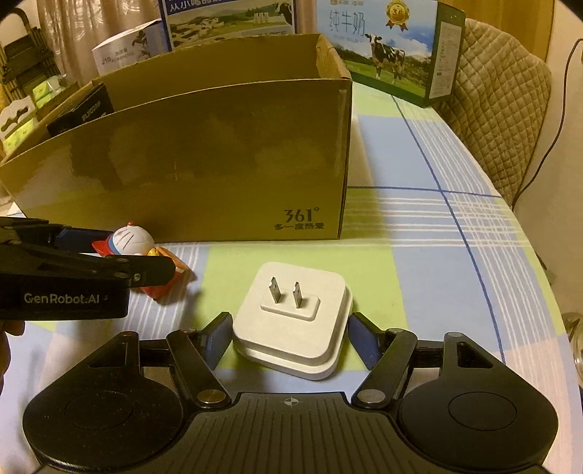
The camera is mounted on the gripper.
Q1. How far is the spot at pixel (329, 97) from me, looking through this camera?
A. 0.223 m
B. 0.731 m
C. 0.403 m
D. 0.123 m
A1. D

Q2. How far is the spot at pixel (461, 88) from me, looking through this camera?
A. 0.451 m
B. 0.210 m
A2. A

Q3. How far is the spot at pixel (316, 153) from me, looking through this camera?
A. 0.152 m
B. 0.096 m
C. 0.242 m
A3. A

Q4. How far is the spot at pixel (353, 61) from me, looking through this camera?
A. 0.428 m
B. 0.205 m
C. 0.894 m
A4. A

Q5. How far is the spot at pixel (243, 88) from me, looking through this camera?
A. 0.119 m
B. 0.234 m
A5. A

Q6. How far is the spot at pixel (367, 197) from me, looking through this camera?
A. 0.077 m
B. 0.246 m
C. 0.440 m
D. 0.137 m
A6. B

